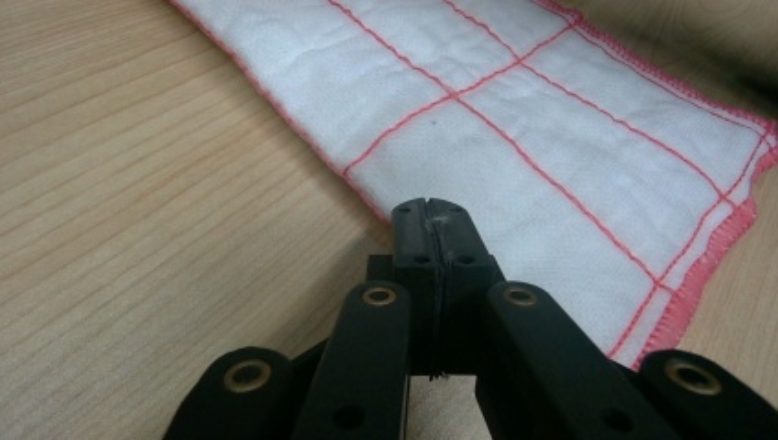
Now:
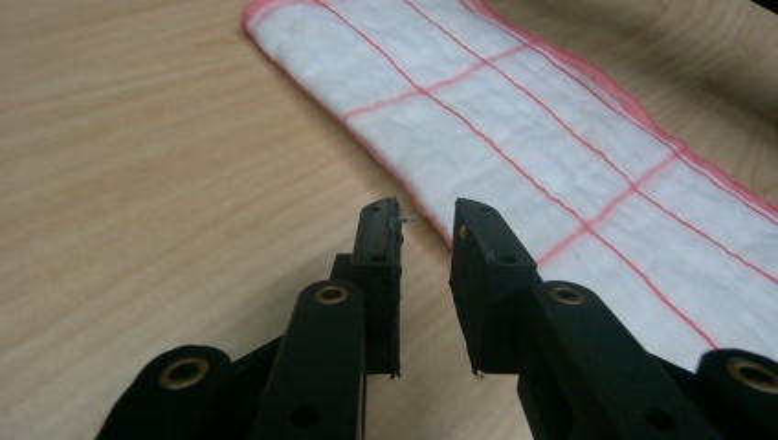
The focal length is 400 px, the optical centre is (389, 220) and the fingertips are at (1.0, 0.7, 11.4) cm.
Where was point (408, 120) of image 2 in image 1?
out of view
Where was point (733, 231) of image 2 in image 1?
[621, 99]
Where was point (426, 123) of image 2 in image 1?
out of view
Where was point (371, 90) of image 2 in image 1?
out of view
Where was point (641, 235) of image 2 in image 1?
[518, 105]
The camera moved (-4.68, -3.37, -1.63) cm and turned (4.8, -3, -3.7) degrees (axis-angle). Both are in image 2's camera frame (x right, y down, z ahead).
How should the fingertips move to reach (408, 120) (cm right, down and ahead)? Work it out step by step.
In image 1: out of view, so can't triangulate
Depth ≈ 17.5 cm
Right of the camera = (x − centre x) × depth ÷ focal length = (408 − 389) × 17.5 ÷ 400 = 0.8 cm
Down from the camera = (y − centre y) × depth ÷ focal length = (120 − 220) × 17.5 ÷ 400 = -4.4 cm
From the fingertips = (right, down, depth) − fingertips = (0.8, -4.4, 17.5) − (1.0, 0.7, 11.4) = (-0.2, -5.1, 6.1) cm
Between the fingers? no
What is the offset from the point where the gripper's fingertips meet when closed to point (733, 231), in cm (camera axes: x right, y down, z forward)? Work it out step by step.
In image 1: (621, 99)
Lens distortion: small
With the camera's turn undone = (621, 99) rotated by (-4.8, 3, 3.7) degrees = (651, 147)
Parallax in y = 147 − 231 = -84 px
Pixels from centre = 147 − 220 = -73 px
Depth = (focal length × move down − pixels from centre × move ahead) ÷ parallax = (400 × (-3.37) − (-73) × (-1.63)) ÷ (-84) = (-1348 − 118.99) ÷ (-84) = -1466.99 ÷ (-84) = 17.5 cm
Right of the camera ≈ 15.2 cm
Down from the camera ≈ 0.5 cm
From the fingertips = (right, down, depth) − fingertips = (15.2, 0.5, 17.5) − (1.0, 0.7, 11.4) = (14.2, -0.2, 6.1) cm
Between the fingers? no
